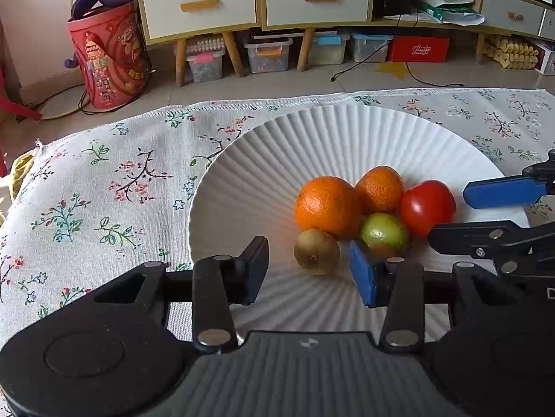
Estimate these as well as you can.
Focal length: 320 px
- the red bin near (109,54) distance from the green fruit near (385,232): 105.5 centimeters
- the white ribbed plate distance from lens: 22.7 centimeters
- the red tomato vs the red bin farther: The red bin
- gripper opening for the brown kiwi: 2.7 centimeters
- estimated depth of the floral tablecloth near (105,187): 22.3 centimeters
